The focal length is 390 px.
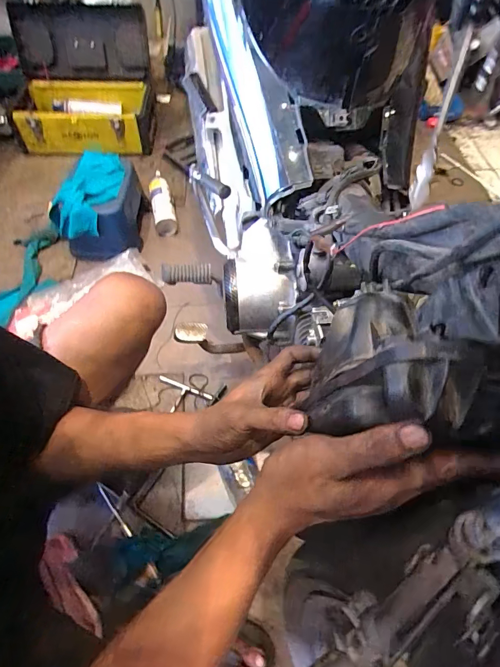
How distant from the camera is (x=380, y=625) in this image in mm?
214

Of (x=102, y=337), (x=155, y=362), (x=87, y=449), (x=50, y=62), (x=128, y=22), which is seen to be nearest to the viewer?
(x=87, y=449)

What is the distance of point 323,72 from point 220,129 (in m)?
0.418

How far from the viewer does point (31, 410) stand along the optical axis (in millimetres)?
431

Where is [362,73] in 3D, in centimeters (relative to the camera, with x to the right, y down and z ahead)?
(14.0, -32.3, 48.1)

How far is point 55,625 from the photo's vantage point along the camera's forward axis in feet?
1.468

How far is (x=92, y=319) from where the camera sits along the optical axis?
525 millimetres

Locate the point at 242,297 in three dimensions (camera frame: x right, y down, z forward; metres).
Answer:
(-0.012, -0.058, 0.618)

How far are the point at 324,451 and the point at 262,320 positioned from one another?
1.281 feet

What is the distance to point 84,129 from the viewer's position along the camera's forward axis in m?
1.432

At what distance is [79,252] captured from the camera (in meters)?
1.186

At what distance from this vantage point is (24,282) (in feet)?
3.534

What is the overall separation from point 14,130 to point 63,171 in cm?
20.7

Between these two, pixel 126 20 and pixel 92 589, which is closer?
pixel 92 589

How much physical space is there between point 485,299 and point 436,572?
0.143 metres

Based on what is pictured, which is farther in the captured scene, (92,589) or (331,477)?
(92,589)

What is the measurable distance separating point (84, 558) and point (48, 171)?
1.436 metres

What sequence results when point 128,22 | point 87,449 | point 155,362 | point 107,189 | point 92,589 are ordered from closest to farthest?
point 87,449
point 92,589
point 155,362
point 107,189
point 128,22

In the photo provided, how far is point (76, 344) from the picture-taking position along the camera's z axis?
1.670ft

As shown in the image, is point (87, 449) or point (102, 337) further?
point (102, 337)

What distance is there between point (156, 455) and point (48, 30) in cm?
190.4

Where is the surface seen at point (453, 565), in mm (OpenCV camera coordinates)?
(97, 110, 184)

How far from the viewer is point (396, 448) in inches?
8.63
